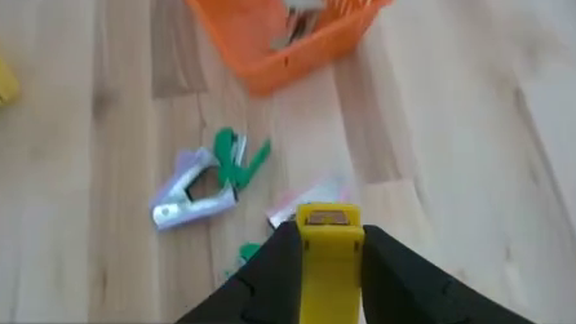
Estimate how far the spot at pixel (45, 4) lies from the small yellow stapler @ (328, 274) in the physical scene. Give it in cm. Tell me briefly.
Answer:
I'd say 34.4 centimeters.
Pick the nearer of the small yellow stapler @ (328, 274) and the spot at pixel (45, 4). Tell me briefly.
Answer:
It's the small yellow stapler @ (328, 274).
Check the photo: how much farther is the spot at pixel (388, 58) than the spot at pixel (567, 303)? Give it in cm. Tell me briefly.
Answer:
The spot at pixel (388, 58) is 6.4 centimeters farther back.
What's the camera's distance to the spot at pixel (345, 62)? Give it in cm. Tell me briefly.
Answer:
It's roughly 31.0 centimeters from the lens.
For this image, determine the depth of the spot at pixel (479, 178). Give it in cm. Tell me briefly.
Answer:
Its depth is about 27.5 centimeters.
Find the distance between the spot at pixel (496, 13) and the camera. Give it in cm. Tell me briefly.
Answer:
It's 32.2 centimeters away.
